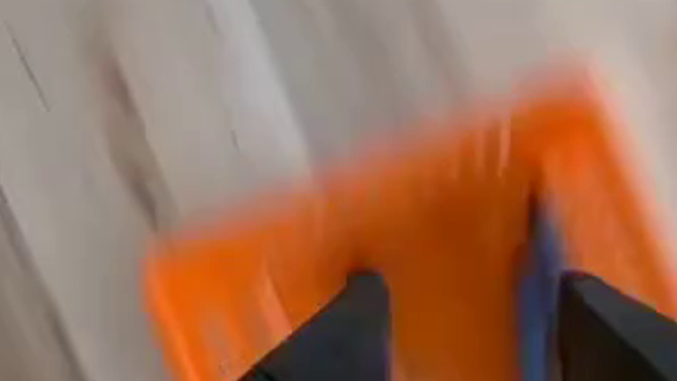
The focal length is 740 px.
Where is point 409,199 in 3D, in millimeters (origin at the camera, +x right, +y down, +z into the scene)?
(21, 3, 217)

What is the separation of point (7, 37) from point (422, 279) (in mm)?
148

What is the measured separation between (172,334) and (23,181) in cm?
9.3

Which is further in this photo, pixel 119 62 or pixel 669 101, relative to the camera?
pixel 119 62

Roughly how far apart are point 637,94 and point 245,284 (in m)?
0.127

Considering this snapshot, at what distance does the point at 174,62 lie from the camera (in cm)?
23.1

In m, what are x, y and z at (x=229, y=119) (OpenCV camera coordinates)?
(-0.033, -0.022, 0.229)

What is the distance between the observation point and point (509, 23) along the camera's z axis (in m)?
0.219

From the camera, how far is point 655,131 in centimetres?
21.3

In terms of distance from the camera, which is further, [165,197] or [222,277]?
[165,197]

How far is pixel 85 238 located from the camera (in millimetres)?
234

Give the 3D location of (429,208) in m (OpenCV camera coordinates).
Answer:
(0.028, 0.005, 0.219)

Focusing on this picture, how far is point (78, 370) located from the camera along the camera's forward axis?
233 mm

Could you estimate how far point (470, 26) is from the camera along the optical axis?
22.0 cm

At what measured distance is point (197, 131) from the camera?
23.0 centimetres

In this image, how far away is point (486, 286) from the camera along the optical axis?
216 millimetres

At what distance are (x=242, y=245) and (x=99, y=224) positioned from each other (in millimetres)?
59

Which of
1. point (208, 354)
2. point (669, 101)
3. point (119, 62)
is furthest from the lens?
point (119, 62)

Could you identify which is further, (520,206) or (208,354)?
(520,206)

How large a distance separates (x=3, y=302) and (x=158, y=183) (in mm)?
60

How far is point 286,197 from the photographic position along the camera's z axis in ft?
0.742

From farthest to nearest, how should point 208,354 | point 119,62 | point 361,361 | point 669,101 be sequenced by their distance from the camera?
point 119,62, point 669,101, point 208,354, point 361,361

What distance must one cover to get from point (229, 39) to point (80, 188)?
64 mm
